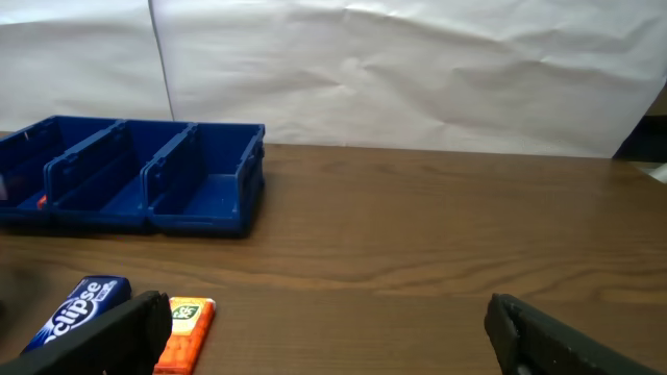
Operator: Coming at the blue pack seen at x=100, y=292 from the side nearest the gripper: is that from the right or left in the image?
Robot: right
Operator: Where, left or right, would the blue pack seen at x=100, y=292 be in a left-right mirrored copy of the picture?
Robot: right
